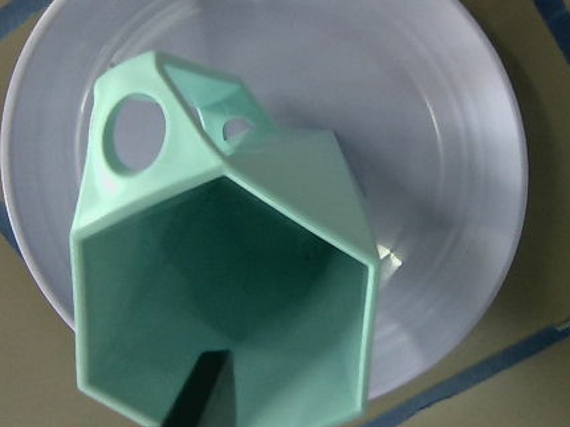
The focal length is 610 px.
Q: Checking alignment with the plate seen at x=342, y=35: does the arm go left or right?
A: left
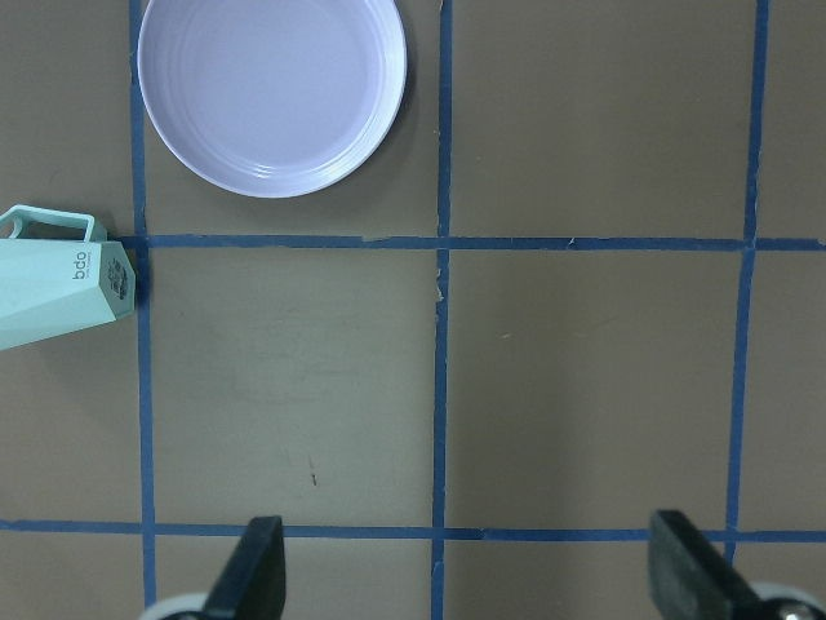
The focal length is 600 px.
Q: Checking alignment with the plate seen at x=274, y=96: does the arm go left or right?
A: left
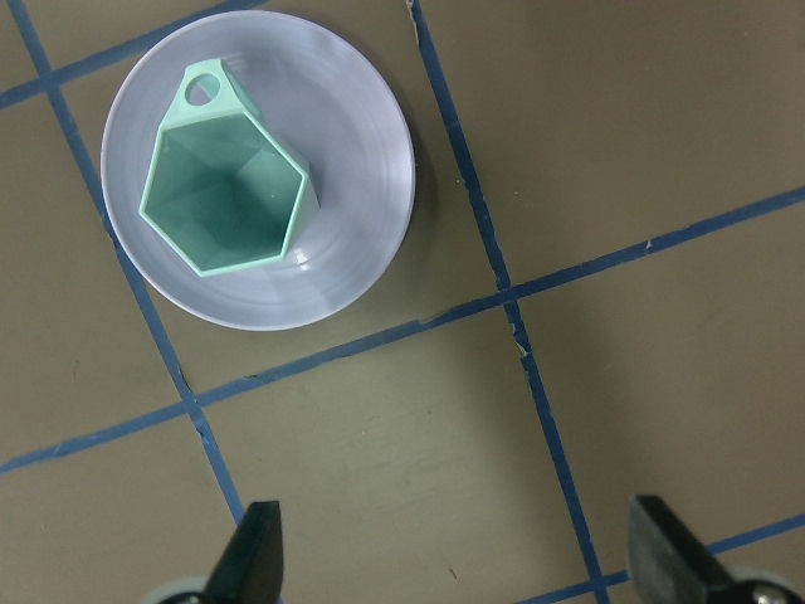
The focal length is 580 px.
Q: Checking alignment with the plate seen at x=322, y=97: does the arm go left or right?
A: left
